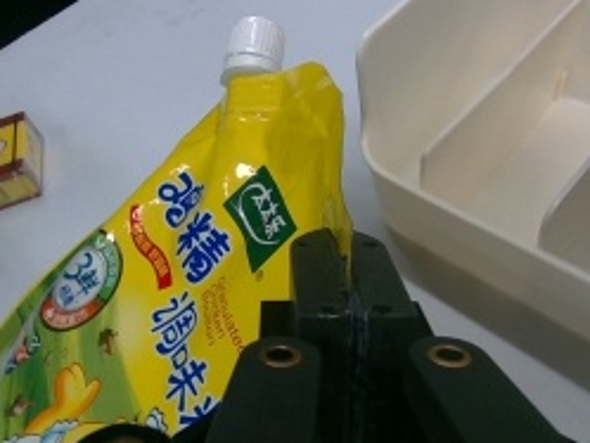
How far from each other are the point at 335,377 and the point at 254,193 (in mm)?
88

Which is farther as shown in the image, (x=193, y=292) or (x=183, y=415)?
(x=193, y=292)

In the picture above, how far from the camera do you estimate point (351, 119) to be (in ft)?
1.01

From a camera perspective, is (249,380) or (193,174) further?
(193,174)

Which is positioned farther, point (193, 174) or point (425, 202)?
point (425, 202)

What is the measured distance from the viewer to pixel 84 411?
6.38 inches

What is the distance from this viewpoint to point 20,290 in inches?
10.73

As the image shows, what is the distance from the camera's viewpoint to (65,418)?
164 mm

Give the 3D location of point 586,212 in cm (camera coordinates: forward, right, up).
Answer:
(21.4, 12.0, 0.4)

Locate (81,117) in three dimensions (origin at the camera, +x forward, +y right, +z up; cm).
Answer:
(35.9, -14.9, 7.3)

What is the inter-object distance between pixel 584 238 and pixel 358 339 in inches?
7.45

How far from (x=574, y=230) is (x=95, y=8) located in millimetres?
424

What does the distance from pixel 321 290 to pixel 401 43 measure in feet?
0.52

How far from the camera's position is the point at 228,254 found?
0.16 metres

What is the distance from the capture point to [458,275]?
0.756 ft

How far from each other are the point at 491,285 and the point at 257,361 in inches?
6.71

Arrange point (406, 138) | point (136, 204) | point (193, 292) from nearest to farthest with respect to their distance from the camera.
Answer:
point (193, 292) → point (136, 204) → point (406, 138)

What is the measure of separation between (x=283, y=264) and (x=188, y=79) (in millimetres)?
255

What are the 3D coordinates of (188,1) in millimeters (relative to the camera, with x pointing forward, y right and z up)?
(432, -89, 183)

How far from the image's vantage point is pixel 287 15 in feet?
1.28

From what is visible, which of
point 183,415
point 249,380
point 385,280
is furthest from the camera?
point 183,415

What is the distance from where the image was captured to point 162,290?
171 millimetres

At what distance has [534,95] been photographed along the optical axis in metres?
0.25
